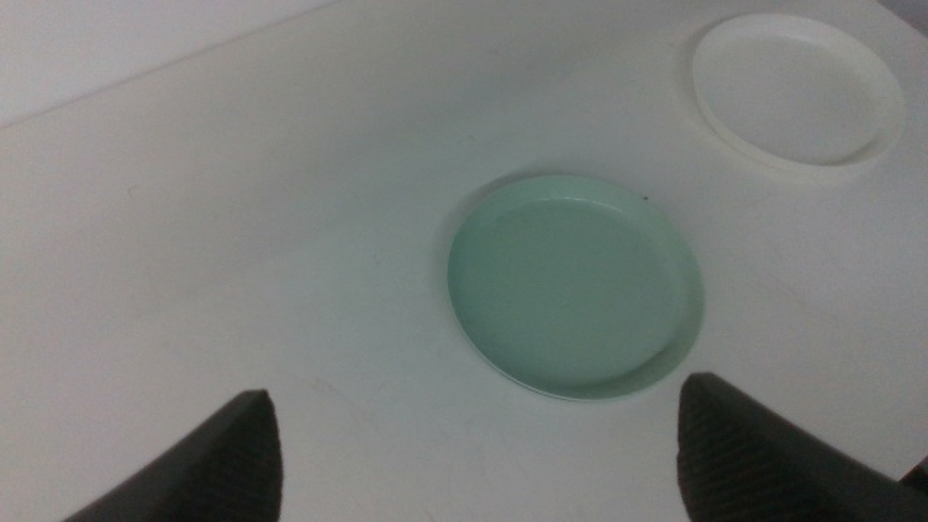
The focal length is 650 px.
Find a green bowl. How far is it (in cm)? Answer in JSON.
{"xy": [574, 282], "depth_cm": 49.3}
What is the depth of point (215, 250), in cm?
50.8
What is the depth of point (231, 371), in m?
0.456
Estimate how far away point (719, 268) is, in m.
0.501
